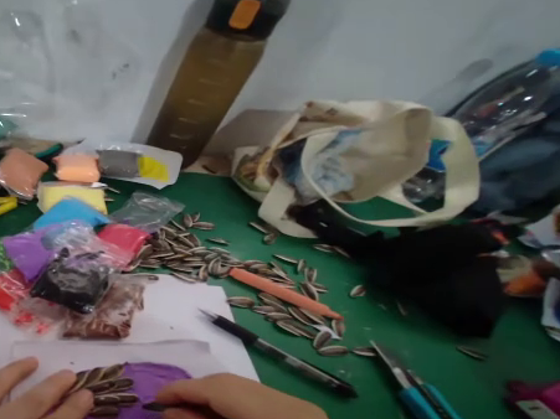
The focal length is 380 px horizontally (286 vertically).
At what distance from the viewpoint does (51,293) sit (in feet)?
0.79

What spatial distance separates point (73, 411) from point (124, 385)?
0.153ft

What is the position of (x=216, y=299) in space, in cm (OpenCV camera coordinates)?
(-4.5, 10.2, 35.1)

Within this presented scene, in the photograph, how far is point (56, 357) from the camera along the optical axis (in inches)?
8.69

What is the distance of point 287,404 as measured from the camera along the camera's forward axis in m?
0.20

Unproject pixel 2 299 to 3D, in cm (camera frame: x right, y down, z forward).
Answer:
(-18.9, 8.3, 23.1)

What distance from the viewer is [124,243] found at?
0.33m

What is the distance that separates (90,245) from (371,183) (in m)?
0.39

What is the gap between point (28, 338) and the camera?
221 millimetres

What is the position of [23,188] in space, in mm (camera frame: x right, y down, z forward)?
(-227, -39, 328)

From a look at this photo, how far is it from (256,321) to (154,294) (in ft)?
0.31

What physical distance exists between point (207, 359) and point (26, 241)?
18.8 cm

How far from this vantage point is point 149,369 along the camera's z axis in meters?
0.25

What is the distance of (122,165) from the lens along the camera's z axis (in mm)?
436

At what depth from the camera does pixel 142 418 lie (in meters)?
0.22

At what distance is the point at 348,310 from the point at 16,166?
373mm

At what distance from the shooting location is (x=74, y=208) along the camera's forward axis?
0.32 m
